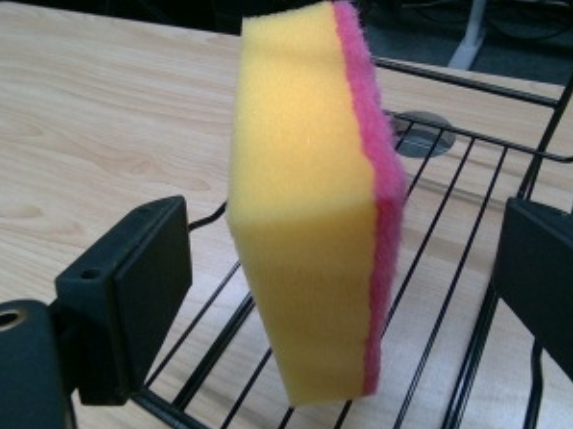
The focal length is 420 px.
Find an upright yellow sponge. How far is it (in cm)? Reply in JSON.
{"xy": [316, 199], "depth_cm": 6.7}
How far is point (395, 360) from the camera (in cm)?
19.1
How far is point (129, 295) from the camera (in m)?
0.070
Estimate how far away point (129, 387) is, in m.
0.071
